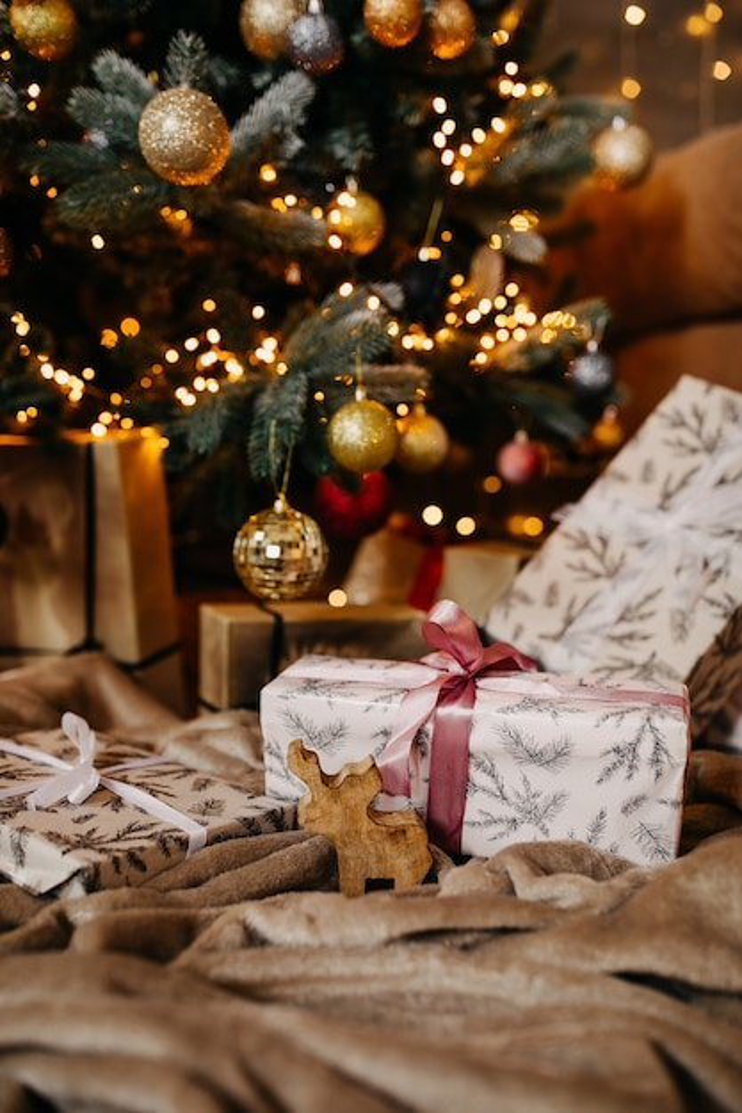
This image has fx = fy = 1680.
> How long is the wrapped gift box located at (495, 752)?
A) 3 ft
B) 6 ft
C) 2 ft
D) 1 ft
D
> Find the depth of the wooden reindeer figurine located at (360, 824). Give it in feet. Roughly is fine.
4 ft
> How far away does the gold glitter ornament ball located at (280, 553) sit from the point where this was shot?
A) 1 ft
B) 4 ft
C) 9 ft
D) 2 ft
B
> With the gripper opened to 0.4 ft, will the gold glitter ornament ball located at (280, 553) fit between the fingers?
A) No
B) Yes
B
